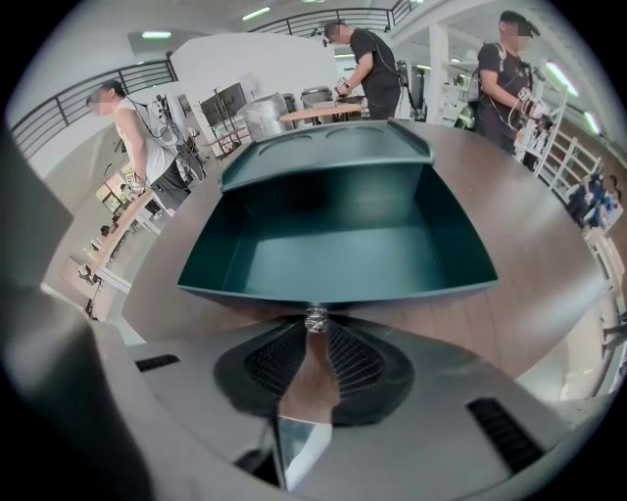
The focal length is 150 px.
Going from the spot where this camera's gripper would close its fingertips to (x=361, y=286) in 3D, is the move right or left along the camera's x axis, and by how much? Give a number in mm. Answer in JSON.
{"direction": "right", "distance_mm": 50}

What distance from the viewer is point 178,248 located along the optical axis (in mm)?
228

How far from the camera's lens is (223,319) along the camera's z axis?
13.8 centimetres

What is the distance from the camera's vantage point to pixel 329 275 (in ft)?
0.470

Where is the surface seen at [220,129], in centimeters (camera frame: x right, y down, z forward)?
(-242.1, -298.3, 279.0)

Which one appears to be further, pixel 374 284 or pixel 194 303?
pixel 194 303

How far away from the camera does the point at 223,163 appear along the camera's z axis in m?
0.476

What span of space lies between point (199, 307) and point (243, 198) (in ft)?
0.515

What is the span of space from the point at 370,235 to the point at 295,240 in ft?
0.287

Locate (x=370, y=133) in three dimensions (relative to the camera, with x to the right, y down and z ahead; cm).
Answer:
(8.0, -16.6, 17.9)

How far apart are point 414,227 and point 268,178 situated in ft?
0.583

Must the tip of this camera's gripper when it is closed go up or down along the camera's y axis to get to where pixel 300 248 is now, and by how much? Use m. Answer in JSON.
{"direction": "up", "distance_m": 0.051}

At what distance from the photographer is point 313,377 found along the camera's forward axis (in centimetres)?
9.9

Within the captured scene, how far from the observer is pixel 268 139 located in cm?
21.8

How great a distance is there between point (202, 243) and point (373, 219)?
19.9cm

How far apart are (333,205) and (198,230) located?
0.261 m

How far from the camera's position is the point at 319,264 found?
151 mm

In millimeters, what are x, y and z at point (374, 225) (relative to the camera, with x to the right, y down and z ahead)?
(68, -24, 164)

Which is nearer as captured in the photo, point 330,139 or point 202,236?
point 202,236

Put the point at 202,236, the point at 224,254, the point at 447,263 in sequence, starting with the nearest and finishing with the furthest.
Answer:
1. the point at 447,263
2. the point at 202,236
3. the point at 224,254

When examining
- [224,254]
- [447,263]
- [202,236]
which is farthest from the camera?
[224,254]

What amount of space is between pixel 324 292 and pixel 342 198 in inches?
4.65

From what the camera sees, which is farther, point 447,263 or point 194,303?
point 194,303

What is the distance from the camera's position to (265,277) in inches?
6.13

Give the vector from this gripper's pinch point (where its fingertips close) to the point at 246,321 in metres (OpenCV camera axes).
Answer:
(-0.068, 0.028, 0.035)

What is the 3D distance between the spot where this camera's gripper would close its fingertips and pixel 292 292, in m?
0.040

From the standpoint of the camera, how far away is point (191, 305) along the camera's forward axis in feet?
0.502
